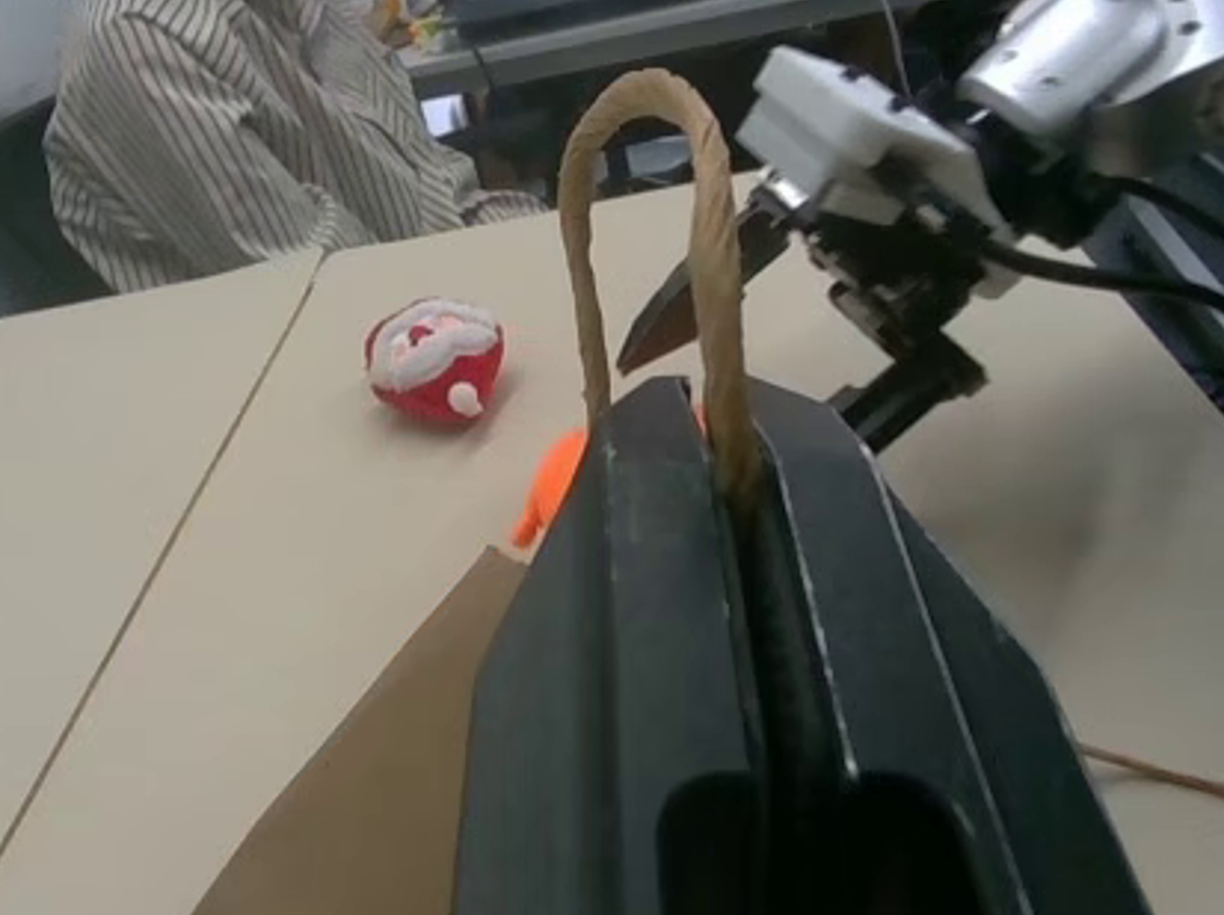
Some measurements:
**Provide the 3D position vector of the red-and-white plush toy in the camera's frame, axes x right, y up, z backward, in mm.**
(-59, -16, -533)

